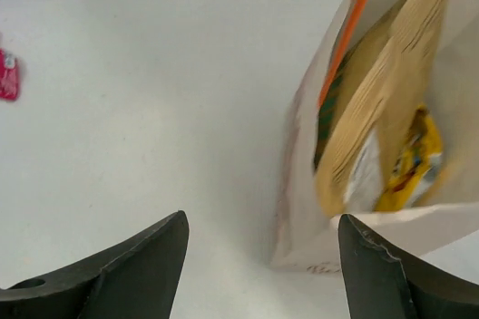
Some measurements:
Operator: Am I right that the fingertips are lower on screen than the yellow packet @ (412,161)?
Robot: Yes.
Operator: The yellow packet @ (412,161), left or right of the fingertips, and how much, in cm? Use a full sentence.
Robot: Measured left/right from the fingertips, the yellow packet @ (412,161) sits 12.8 cm right.
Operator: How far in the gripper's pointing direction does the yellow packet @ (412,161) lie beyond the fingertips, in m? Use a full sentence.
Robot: For the fingertips to be even with the yellow packet @ (412,161), the arm must advance 0.139 m.
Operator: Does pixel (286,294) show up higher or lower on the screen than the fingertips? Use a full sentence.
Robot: Pixel (286,294) is lower in the image.
